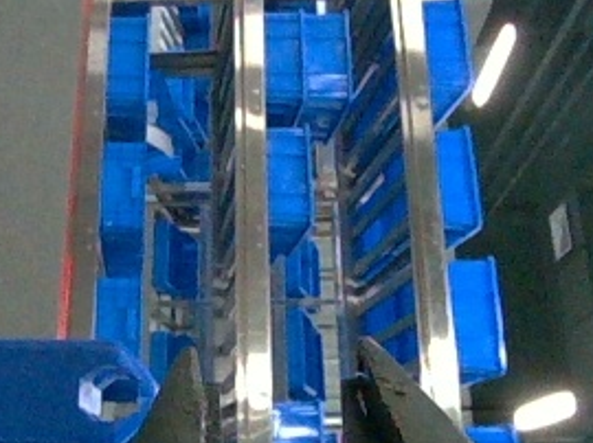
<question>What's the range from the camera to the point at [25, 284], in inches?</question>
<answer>about 21.3 inches</answer>
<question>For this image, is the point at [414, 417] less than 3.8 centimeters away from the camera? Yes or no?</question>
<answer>no</answer>
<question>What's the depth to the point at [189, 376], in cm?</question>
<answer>about 9.8 centimeters</answer>
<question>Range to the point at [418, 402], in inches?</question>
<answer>about 3.8 inches</answer>
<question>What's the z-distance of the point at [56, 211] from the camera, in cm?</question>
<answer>about 62.5 centimeters</answer>
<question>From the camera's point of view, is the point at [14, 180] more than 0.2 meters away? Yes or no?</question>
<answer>yes</answer>
